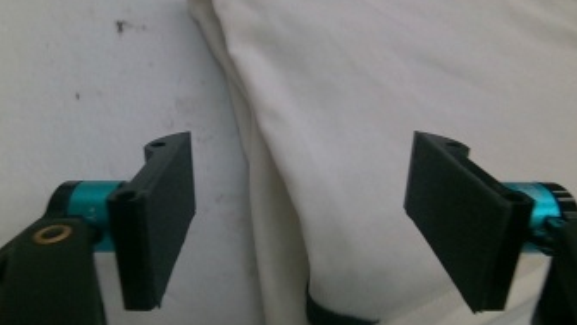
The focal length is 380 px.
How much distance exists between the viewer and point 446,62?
8.44 inches

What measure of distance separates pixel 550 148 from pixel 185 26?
196mm

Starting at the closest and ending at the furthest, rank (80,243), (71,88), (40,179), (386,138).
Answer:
(80,243), (40,179), (71,88), (386,138)

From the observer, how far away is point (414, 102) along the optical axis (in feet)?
0.601

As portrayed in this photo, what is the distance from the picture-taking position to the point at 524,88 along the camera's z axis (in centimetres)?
22.8

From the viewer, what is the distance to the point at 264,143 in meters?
0.121

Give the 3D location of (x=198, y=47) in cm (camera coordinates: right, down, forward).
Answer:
(-4.1, -5.3, 16.7)

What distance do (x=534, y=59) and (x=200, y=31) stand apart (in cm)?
21.8

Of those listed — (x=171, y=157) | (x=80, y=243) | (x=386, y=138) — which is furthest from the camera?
(x=386, y=138)

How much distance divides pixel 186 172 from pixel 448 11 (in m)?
0.229

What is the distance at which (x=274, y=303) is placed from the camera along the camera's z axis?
0.112 meters

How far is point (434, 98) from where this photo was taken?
0.191 metres

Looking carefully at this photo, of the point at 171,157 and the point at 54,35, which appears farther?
the point at 54,35

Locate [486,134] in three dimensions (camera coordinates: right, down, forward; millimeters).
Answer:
(98, -14, 191)

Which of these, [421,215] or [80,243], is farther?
[421,215]

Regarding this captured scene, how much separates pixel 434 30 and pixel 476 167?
0.173 meters

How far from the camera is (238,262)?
121 millimetres

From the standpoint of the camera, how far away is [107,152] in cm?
12.6

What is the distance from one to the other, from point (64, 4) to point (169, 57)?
52 mm

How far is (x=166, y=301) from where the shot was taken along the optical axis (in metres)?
0.108

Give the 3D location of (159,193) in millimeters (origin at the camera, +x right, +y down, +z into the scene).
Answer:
(-27, 6, 76)

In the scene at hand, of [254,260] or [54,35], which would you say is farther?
[54,35]

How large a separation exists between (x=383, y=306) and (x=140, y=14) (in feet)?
0.512
